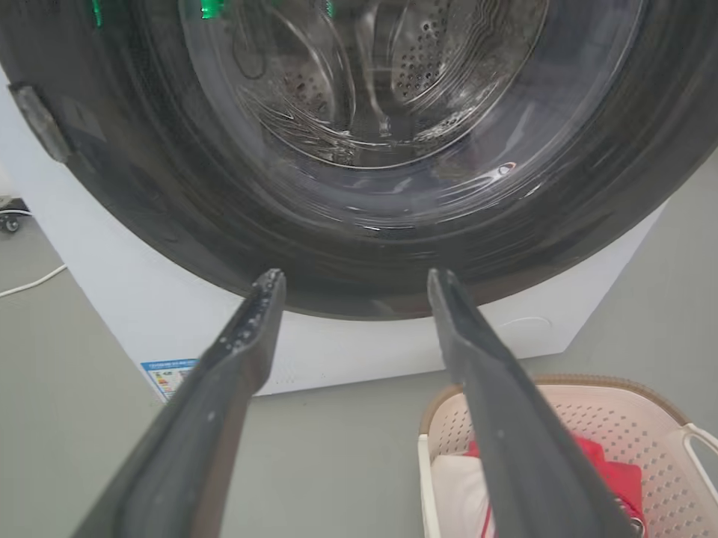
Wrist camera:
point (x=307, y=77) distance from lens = 317mm
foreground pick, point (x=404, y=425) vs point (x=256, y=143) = point (x=256, y=143)
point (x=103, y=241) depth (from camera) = 327mm
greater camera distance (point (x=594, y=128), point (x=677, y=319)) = point (x=677, y=319)
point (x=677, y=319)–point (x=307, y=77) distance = 797mm
